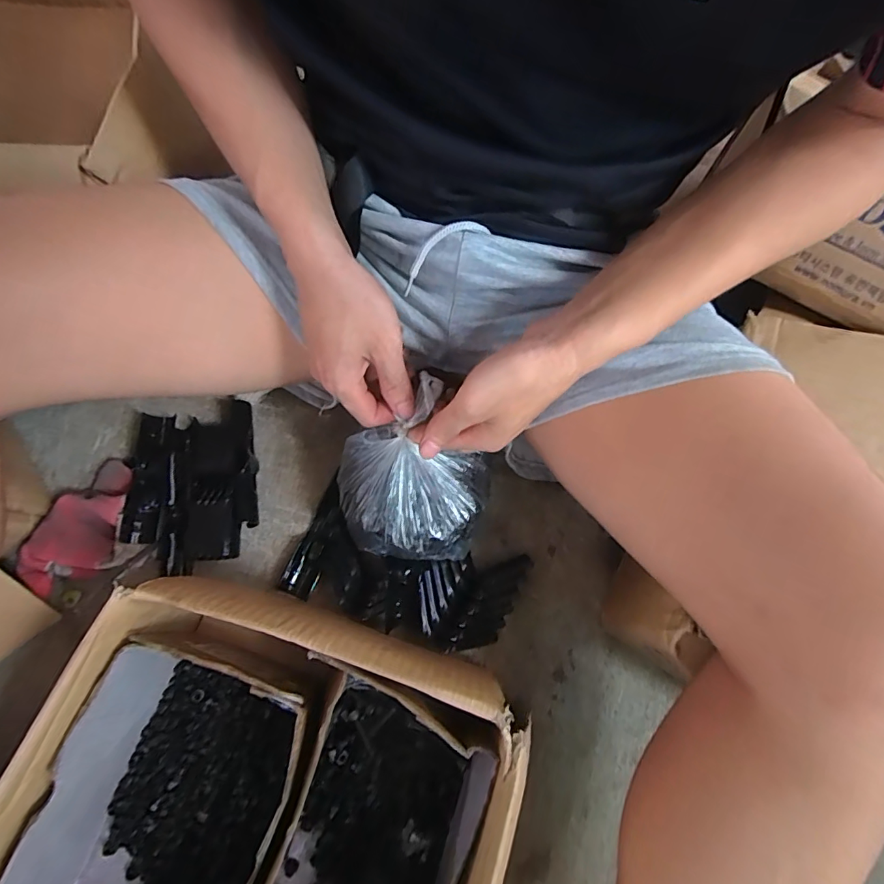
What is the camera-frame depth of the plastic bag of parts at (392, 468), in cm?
41.7
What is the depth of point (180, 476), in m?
0.453
